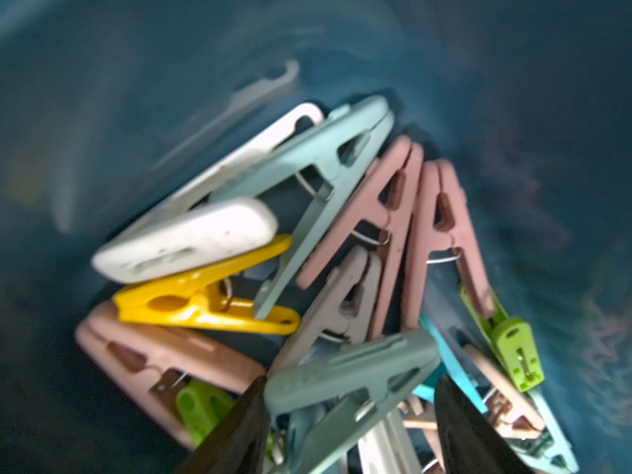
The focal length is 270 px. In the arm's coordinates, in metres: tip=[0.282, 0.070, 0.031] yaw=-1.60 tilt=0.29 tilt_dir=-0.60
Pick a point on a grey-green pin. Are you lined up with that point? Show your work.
Grey-green pin: pixel (377, 362)
Where the gripper would land: (351, 390)
Error right in the picture: about 0.007 m
Error up in the picture: about 0.016 m
Picture right, in the arm's axes = (cos(yaw), sin(yaw)) = (cos(-1.60), sin(-1.60)) = (-0.029, -1.000)
Picture up, in the arm's axes = (-sin(yaw), cos(yaw)) = (1.000, -0.029)
Move = error right * picture right + error up * picture up = 0.007 * (-0.029, -1.000) + 0.016 * (1.000, -0.029) = (0.016, -0.007) m
Goal = tip + move = (0.282, 0.070) + (0.016, -0.007) = (0.298, 0.063) m
Length of the move = sqrt(0.016^2 + (-0.007)^2) = 0.017 m
Lined up (within 0.02 m)? 0.017 < 0.02, so yes
